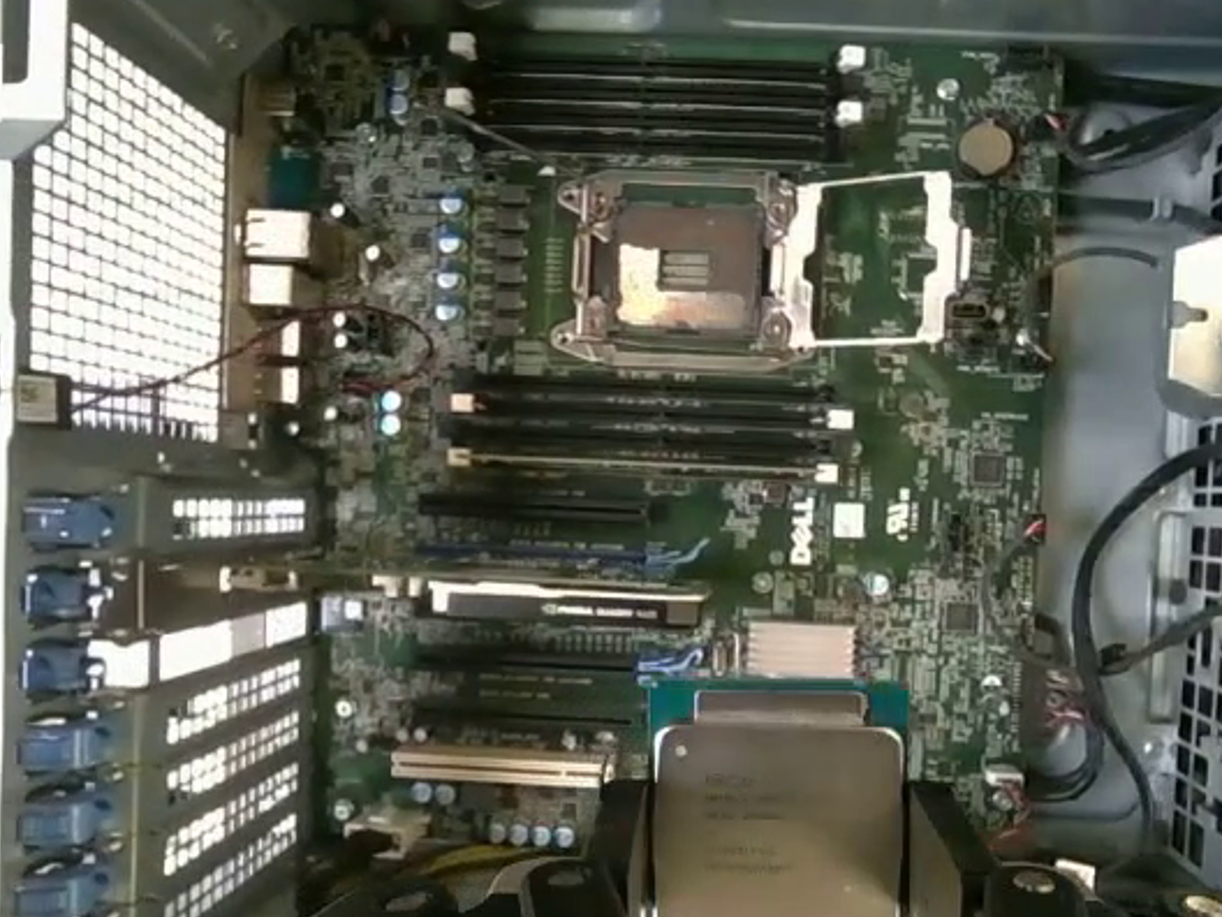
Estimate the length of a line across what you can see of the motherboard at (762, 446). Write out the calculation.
Real size ≈ 29.5 cm
Edge pixels: (292, 431), (1037, 456)
Size in pixels = sqrt((1037 - 292)^2 + (456 - 431)^2) = 745 px
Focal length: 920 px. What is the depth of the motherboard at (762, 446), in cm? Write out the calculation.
Depth = focal length * real size / size in pixels = 920 * 29.5 / 745 = 36.4 cm
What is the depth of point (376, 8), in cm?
34.5
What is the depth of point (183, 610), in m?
0.280
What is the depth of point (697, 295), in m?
0.357
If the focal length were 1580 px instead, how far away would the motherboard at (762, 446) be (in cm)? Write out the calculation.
Depth = focal length * real size / size in pixels = 1580 * 29.5 / 745 = 62.6 cm
